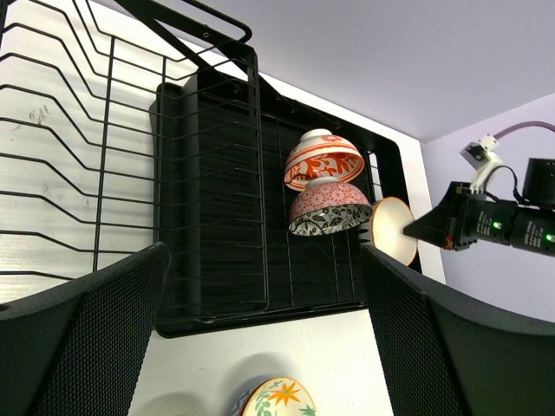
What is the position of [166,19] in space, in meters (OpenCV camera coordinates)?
(-0.104, -0.180, 0.317)

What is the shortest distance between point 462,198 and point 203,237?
0.362 meters

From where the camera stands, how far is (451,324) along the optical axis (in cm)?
7.3

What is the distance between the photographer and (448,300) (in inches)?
3.36

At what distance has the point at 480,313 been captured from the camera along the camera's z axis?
0.076m

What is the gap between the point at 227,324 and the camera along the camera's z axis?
42.5 centimetres

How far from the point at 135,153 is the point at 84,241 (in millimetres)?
122

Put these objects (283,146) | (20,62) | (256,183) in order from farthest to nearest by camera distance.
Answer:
(283,146), (20,62), (256,183)

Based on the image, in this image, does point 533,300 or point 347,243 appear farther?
point 533,300

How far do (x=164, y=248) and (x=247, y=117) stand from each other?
1.279ft

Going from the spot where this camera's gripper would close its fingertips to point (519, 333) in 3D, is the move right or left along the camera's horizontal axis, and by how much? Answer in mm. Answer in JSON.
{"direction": "right", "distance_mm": 45}

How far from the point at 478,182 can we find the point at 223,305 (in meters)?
0.391

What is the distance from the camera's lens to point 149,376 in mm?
368

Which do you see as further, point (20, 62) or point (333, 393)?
point (333, 393)

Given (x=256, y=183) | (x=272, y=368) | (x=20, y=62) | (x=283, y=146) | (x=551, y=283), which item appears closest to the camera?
(x=256, y=183)

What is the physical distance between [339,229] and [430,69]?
36.2 cm

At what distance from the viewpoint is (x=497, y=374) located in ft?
0.194

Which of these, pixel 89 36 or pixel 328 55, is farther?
pixel 328 55

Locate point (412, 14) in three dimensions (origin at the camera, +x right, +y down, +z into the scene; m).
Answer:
(0.197, -0.285, 0.487)

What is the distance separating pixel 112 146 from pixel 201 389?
307 mm

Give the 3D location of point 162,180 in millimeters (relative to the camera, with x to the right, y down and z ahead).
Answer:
(-129, -34, 383)

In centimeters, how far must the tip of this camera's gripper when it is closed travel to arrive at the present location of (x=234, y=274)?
29.7

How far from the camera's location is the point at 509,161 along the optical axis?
792mm

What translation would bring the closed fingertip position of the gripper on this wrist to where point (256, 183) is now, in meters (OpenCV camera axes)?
(-0.013, -0.043, 0.173)

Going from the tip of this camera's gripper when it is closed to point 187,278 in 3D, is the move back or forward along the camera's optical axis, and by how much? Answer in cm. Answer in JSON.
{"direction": "forward", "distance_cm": 18.4}

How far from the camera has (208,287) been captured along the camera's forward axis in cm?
41.1

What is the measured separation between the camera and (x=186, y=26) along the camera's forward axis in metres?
0.324
